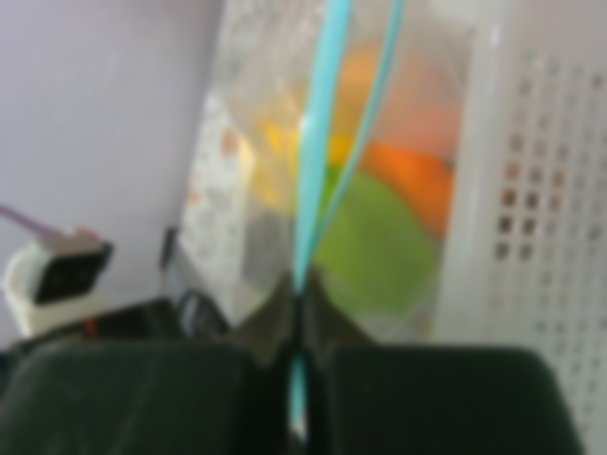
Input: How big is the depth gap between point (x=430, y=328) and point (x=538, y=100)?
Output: 0.13 metres
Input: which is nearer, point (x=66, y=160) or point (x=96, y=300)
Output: Point (x=96, y=300)
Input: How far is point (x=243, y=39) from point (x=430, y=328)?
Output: 0.46 metres
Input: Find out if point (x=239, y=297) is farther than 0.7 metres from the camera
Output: No
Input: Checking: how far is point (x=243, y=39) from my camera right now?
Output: 0.52 metres
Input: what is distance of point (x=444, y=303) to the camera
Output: 0.15 metres
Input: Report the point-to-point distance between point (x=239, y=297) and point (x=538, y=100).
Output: 0.42 metres
